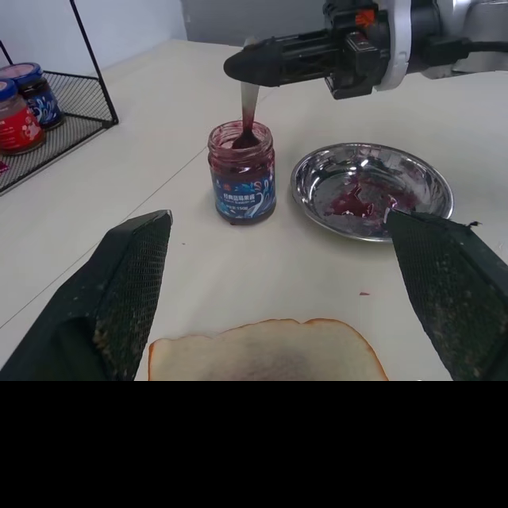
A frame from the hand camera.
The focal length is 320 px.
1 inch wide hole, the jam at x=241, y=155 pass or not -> No
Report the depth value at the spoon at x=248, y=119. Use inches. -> That's 10 inches.
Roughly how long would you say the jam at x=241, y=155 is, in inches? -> It comes to about 3 inches.
